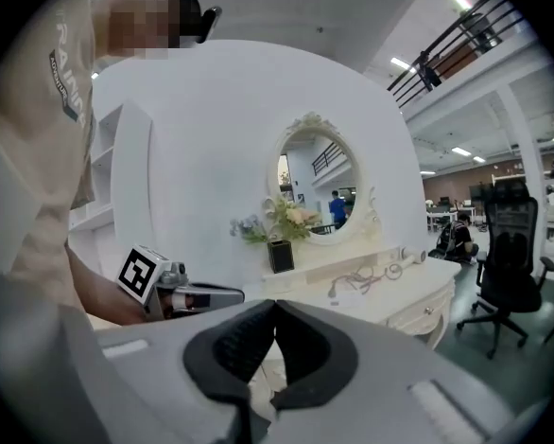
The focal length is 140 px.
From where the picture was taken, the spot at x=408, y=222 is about 770 millimetres away.
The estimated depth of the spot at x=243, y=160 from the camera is 719 millimetres.
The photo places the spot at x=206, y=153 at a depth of 709 millimetres.
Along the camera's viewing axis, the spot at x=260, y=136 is 720 millimetres out.
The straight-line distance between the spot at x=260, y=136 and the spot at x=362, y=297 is 879 millimetres.
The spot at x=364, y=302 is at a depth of 397 millimetres.
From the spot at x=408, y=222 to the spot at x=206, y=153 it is 1339 millimetres.
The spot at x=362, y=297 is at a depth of 419 millimetres.
